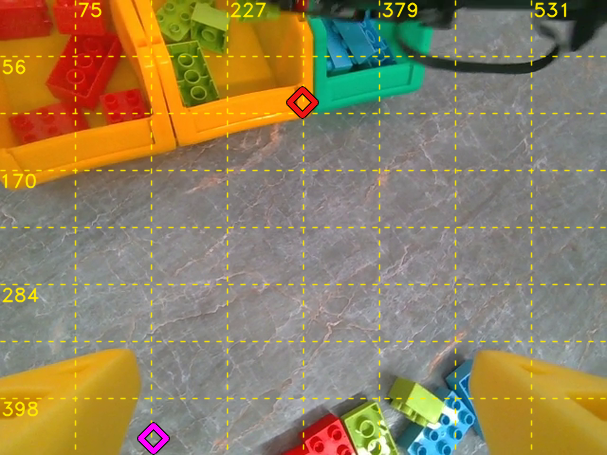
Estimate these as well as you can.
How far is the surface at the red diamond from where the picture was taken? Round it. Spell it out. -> thirteen inches
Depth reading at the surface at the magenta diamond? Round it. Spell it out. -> eleven inches
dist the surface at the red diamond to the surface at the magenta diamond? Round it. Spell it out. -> eleven inches
